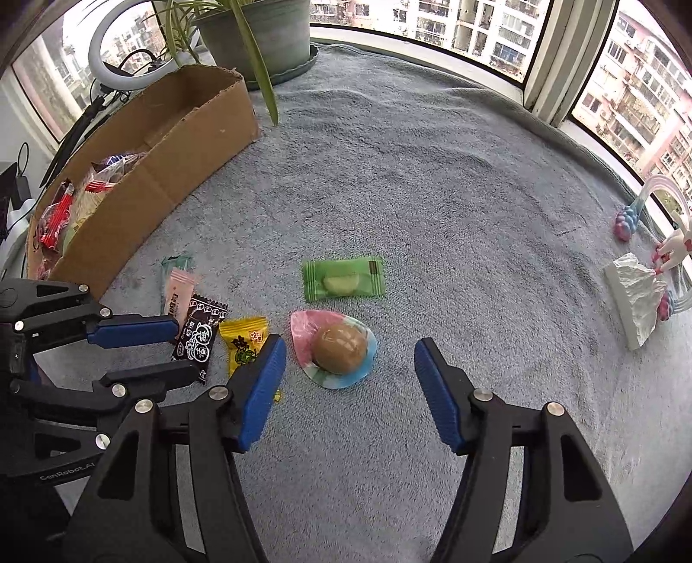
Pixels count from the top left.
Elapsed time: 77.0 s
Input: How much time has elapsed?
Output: 77.0 s
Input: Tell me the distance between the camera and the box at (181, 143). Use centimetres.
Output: 14.5 cm.
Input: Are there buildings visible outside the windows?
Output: Yes, there are.
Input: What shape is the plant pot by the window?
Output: The plant pot is round.
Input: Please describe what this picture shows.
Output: Robot grippers reach over a grey cloth with small wrapped items on it, beside a cardboard box and a potted plant near windows.
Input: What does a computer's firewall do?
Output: Filters network traffic
